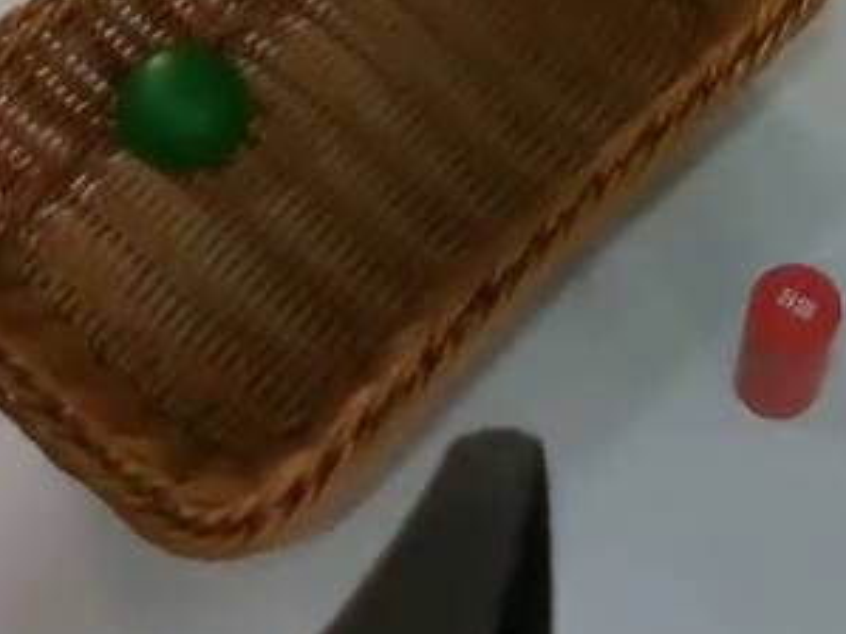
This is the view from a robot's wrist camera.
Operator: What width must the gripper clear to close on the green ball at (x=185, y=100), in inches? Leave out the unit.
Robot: 1.8
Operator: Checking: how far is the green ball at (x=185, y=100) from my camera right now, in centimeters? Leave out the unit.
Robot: 59.5
